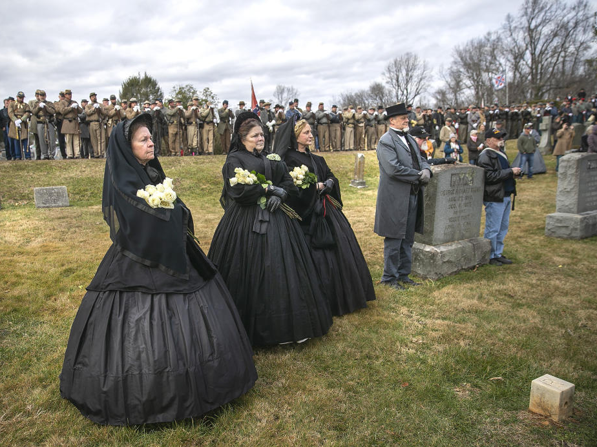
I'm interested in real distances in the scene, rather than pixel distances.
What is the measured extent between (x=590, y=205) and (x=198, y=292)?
828cm

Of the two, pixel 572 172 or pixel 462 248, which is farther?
pixel 572 172

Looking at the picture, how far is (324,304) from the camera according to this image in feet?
12.9

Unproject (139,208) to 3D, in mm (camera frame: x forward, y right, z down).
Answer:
(2696, -993, -97)

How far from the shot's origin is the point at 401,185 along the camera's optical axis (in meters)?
5.28

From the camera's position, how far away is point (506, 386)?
332cm

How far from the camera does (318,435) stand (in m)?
2.78

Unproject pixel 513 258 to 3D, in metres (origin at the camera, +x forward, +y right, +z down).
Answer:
(6.87, 3.45, 0.56)

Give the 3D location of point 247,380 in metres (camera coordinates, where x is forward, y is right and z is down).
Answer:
(2.88, -0.34, 1.05)

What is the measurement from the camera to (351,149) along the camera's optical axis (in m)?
21.3

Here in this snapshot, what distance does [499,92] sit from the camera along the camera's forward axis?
48735mm

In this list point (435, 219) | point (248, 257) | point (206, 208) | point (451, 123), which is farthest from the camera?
point (451, 123)

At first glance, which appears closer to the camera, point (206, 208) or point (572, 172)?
point (572, 172)

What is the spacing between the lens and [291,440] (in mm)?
2727

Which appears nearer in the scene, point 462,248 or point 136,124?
point 136,124

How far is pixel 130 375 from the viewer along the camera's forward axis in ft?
8.36

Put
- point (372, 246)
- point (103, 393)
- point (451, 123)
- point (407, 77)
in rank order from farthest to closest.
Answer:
point (407, 77) > point (451, 123) > point (372, 246) > point (103, 393)

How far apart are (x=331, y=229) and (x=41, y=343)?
2.99m

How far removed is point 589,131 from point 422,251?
1058cm

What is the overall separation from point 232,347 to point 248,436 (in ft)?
1.88

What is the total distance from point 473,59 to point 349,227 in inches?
1973

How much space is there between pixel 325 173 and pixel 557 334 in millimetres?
2893

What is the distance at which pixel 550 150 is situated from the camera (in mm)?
20504
